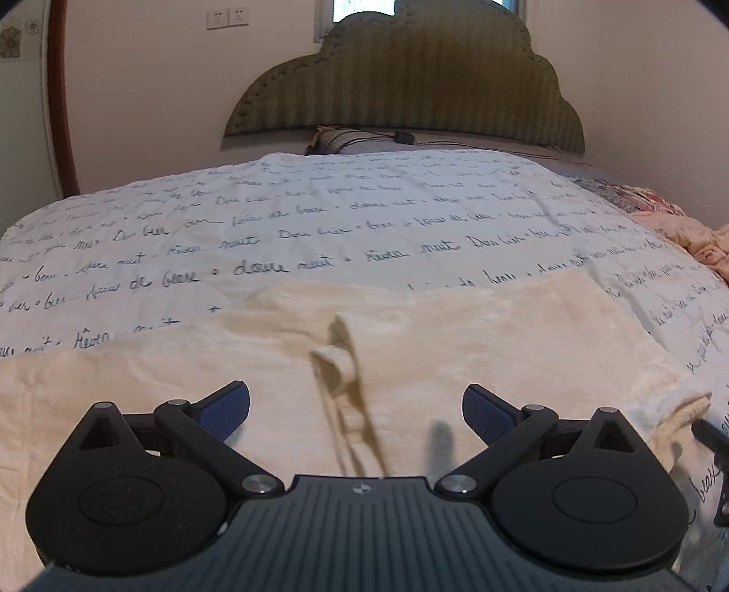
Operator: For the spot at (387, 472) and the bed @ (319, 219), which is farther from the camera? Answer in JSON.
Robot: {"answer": "bed @ (319, 219)"}
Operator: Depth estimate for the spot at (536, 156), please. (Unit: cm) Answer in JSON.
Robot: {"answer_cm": 130.0}
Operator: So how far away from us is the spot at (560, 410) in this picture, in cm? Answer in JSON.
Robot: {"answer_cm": 18.9}
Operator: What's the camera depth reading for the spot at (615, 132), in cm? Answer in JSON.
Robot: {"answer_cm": 150.7}
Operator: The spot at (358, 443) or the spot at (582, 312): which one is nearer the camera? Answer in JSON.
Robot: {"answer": "spot at (358, 443)"}
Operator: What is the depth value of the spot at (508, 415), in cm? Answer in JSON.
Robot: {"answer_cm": 9.9}
